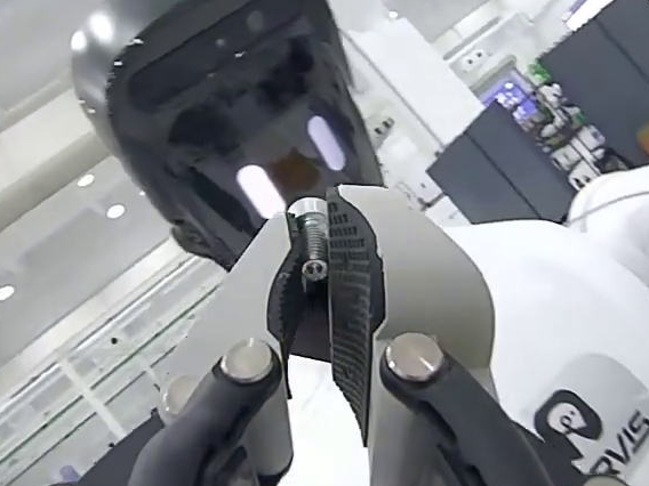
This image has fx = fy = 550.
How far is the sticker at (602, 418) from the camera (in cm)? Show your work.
Physical span: about 5.6 cm
Opposite edges: (555, 385), (645, 448)
Span in the image = sqrt((645 - 555)^2 + (448 - 385)^2) = 110 px
Distance from the camera = focal length * physical span / span in the image = 550 * 5.6 / 110 = 28.0 cm
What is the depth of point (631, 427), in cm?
28.0
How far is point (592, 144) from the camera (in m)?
4.05
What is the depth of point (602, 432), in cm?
27.7
